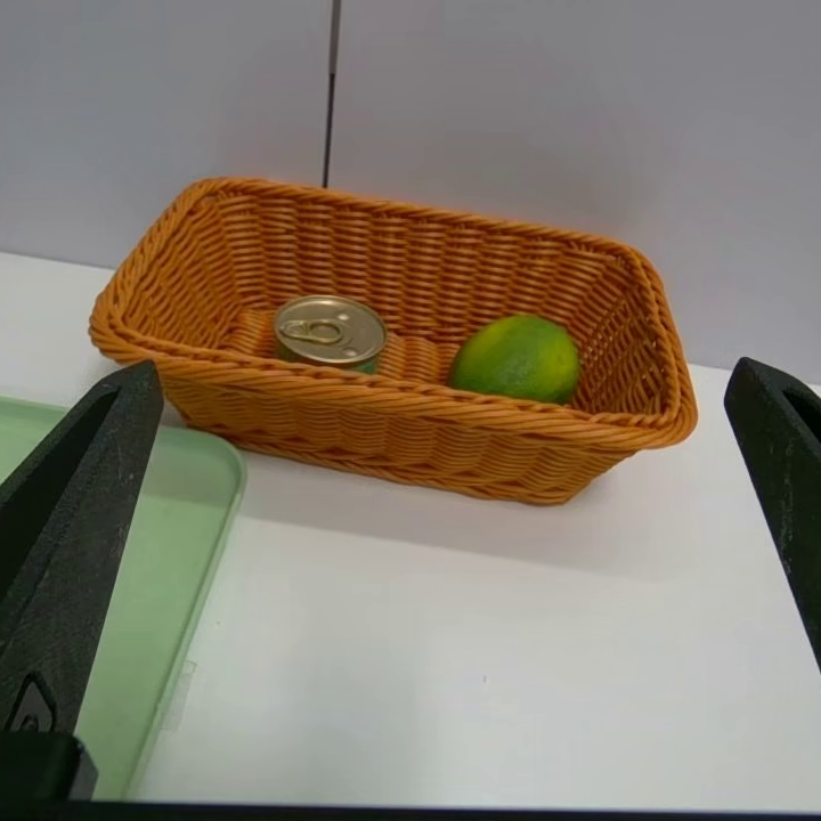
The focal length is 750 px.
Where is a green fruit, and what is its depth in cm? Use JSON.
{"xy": [515, 360], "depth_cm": 40.0}
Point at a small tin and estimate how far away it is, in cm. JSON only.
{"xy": [328, 326], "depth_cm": 44.0}
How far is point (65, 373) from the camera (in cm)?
46.4
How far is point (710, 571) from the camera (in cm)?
40.7
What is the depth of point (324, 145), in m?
0.47
